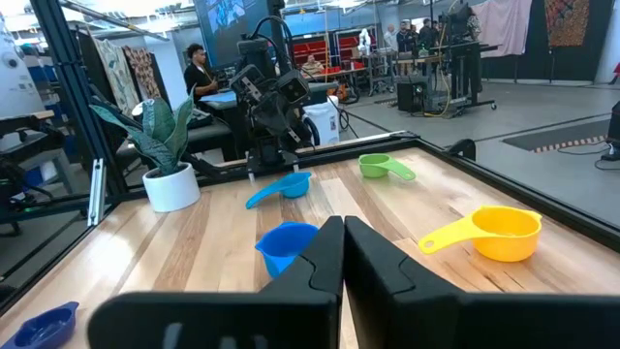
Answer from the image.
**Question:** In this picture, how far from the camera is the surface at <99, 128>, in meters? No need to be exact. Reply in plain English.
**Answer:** The camera sees the surface at <99, 128> at a depth of 0.67 m.

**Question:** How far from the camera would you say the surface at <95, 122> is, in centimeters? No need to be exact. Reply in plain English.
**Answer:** The range from the camera to the surface at <95, 122> is 66 cm.

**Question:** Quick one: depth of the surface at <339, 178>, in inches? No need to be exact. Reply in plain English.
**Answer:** Relative to the camera, the surface at <339, 178> sits at a depth of 27 in.

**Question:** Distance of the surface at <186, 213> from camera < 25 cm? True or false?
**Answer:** false

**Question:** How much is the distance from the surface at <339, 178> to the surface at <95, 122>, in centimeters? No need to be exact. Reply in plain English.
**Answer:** The vector from the surface at <339, 178> to the surface at <95, 122> has a length of 53 cm.

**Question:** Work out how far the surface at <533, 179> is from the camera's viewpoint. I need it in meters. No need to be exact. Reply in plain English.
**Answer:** The camera sees the surface at <533, 179> at a depth of 2.38 m.

